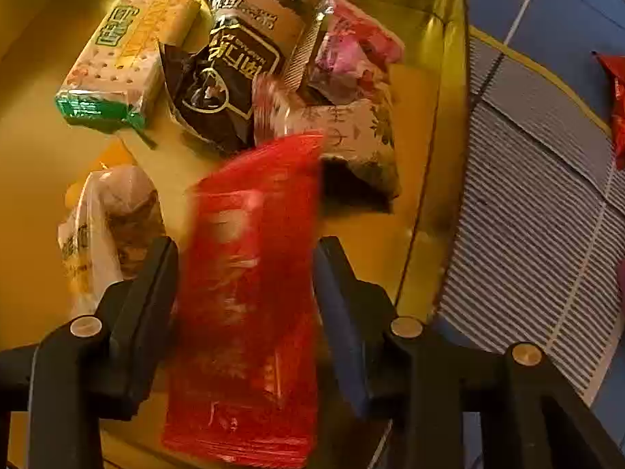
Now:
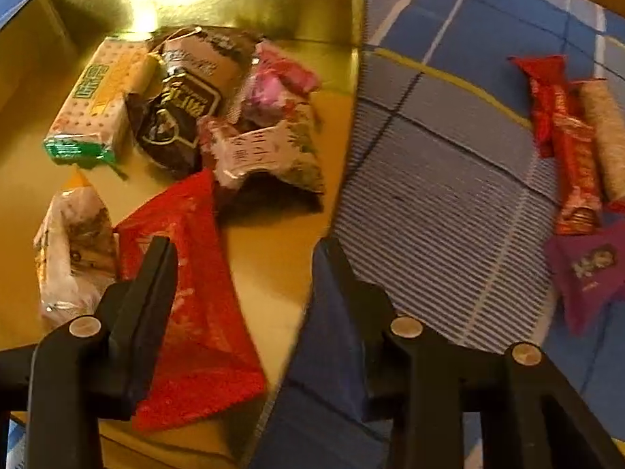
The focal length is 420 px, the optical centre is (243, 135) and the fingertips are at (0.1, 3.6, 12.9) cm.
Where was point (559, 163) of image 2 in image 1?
out of view
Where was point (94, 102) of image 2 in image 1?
[121, 51]
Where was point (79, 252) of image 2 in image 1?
[125, 251]
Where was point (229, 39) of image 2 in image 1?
out of view
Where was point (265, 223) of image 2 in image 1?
[325, 220]
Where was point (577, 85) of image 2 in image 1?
out of view
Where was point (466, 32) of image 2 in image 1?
[544, 15]
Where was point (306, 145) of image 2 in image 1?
[386, 133]
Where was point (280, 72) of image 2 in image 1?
[361, 36]
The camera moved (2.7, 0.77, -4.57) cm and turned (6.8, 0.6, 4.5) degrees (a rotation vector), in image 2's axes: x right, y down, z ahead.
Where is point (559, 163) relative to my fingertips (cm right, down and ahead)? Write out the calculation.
Match in image 1: out of view, so can't triangulate
Depth ≈ 19.6 cm
Right of the camera ≈ 18.7 cm
Down from the camera ≈ 1.7 cm
From the fingertips = (right, down, depth) − fingertips = (18.7, 1.7, 19.6) − (0.1, 3.6, 12.9) = (18.6, -1.9, 6.7) cm
Would closing now pinch that exact spot? no
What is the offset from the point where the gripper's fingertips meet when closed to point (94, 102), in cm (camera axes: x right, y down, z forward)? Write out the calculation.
Match in image 1: (121, 51)
Lens distortion: too large to triangulate
Depth ≈ 25.6 cm
Right of the camera ≈ -9.5 cm
Down from the camera ≈ -2.1 cm
From the fingertips = (right, down, depth) − fingertips = (-9.5, -2.1, 25.6) − (0.1, 3.6, 12.9) = (-9.6, -5.7, 12.7) cm
Would closing now pinch that exact spot? no
